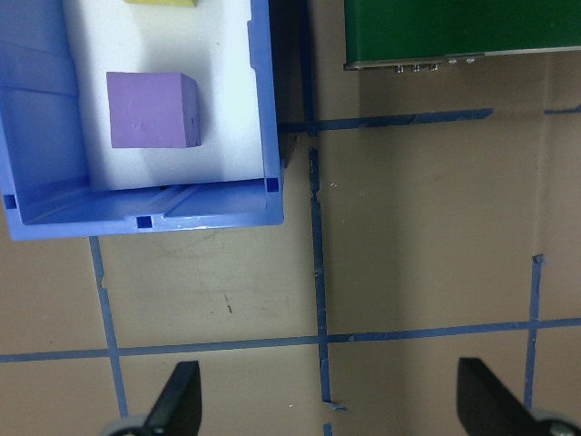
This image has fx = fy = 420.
Question: Please report the distance between the lens and the point at [232, 174]. Answer in a sentence.
Answer: I'd estimate 15.9 in.

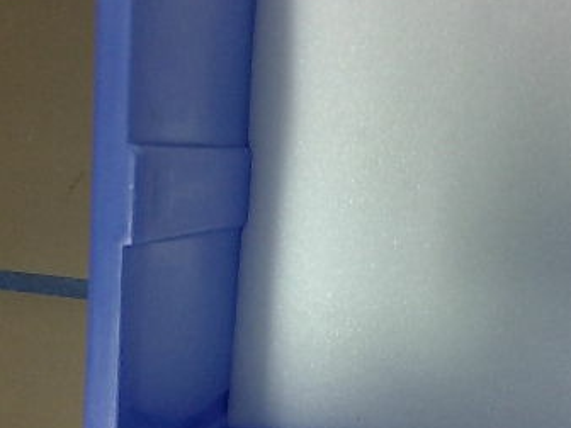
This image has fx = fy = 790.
Question: Please report the distance between the lens and the point at [169, 292]. Answer in a sentence.
Answer: I'd estimate 10.7 in.

